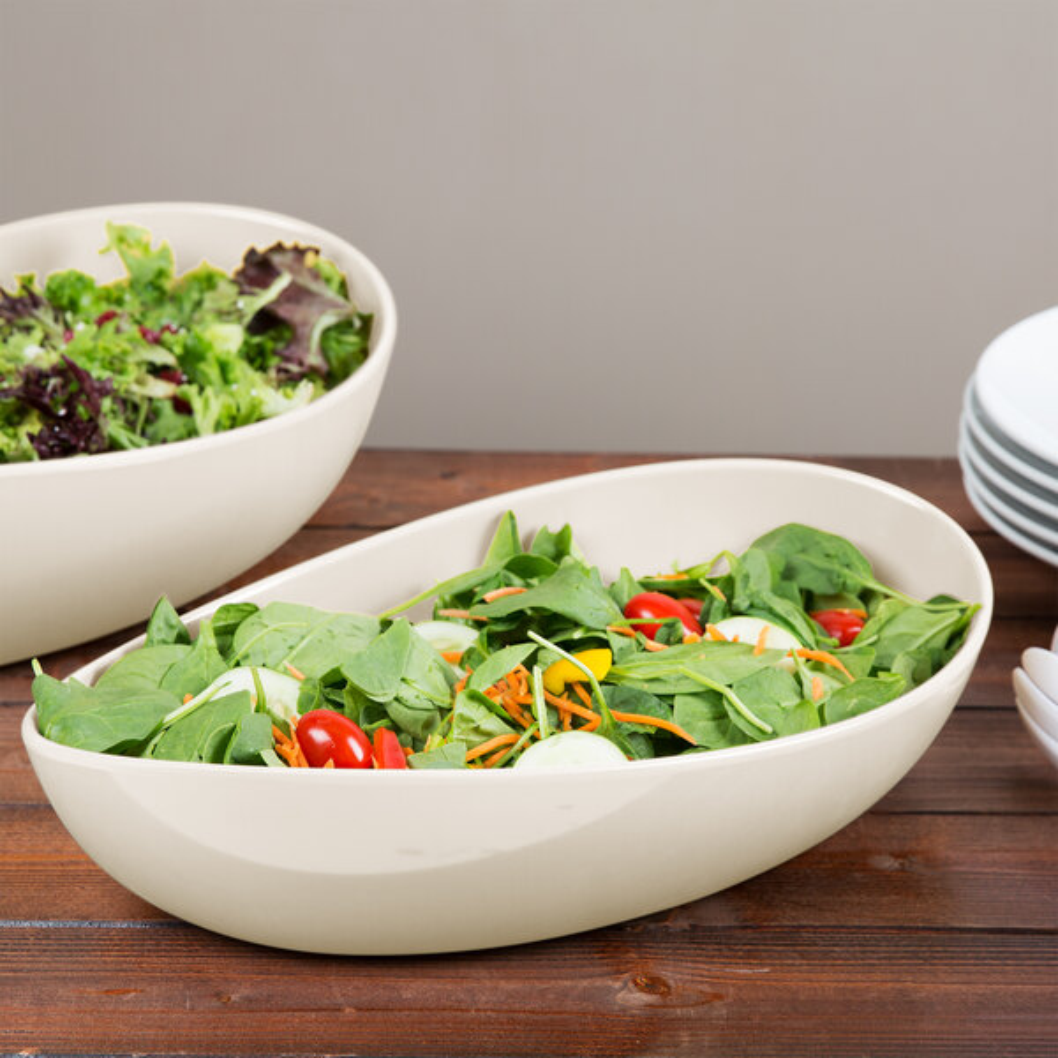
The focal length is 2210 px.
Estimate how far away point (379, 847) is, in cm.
72.9
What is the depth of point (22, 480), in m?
0.902
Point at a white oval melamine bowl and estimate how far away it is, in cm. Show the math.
Position in the image: (524, 819)
Edge pixels: (122, 882), (990, 593)
Apparent size = √((990 - 122)² + (882 - 593)²) = 915 px
Real size ≈ 31.1 cm
Distance = focal length · real size / apparent size = 2210 · 31.1 / 915 = 75.1 cm
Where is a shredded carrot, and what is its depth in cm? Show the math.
Position in the image: (653, 723)
Edge pixels: (610, 709), (697, 743)
Apparent size = √((697 - 610)² + (743 - 709)²) = 93 px
Real size ≈ 3.3 cm
Distance = focal length · real size / apparent size = 2210 · 3.3 / 93 = 78.4 cm
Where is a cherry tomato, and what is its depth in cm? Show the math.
Position in the image: (658, 610)
Edge pixels: (625, 603), (700, 626)
Apparent size = √((700 - 625)² + (626 - 603)²) = 78 px
Real size ≈ 3.2 cm
Distance = focal length · real size / apparent size = 2210 · 3.2 / 78 = 90.7 cm
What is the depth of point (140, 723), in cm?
77.4
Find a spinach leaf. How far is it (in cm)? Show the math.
Position in the image: (561, 598)
Edge pixels: (471, 607), (610, 598)
Apparent size = √((610 - 471)² + (607 - 598)²) = 139 px
Real size ≈ 5.4 cm
Distance = focal length · real size / apparent size = 2210 · 5.4 / 139 = 85.9 cm
